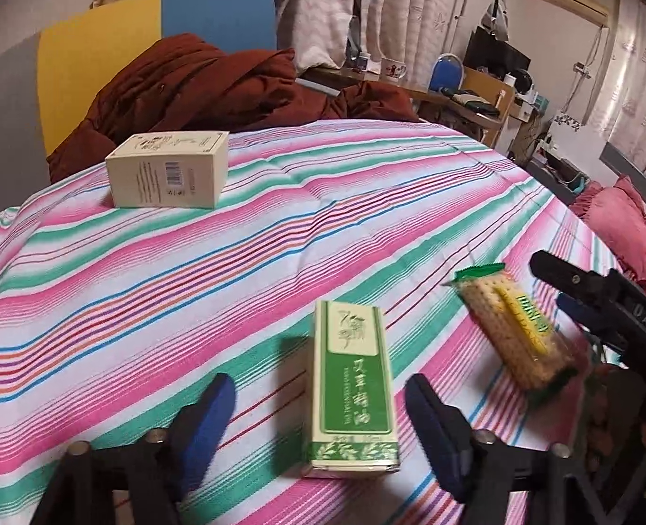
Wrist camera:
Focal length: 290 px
When you look at this picture and think about how far things are from the camera, which would you say is nearer, pixel (161, 284) or the cream box at (166, 170)?
Answer:
Pixel (161, 284).
Answer this for the image: pixel (436, 344) closer to the camera than the striped bedspread at (277, 250)?
Answer:
Yes.
How far does the camera sit from pixel (518, 320)?
Answer:
15.0 cm.
Is it pixel (143, 76) or pixel (520, 198) that's farther from the camera?
Answer:
Pixel (520, 198).
Measured from the camera, is pixel (163, 349) farther than pixel (227, 420)?
Answer:
Yes.
what is distance between pixel (520, 198) and the striped bedspread at (277, 250)
Answer:
39.0 cm.
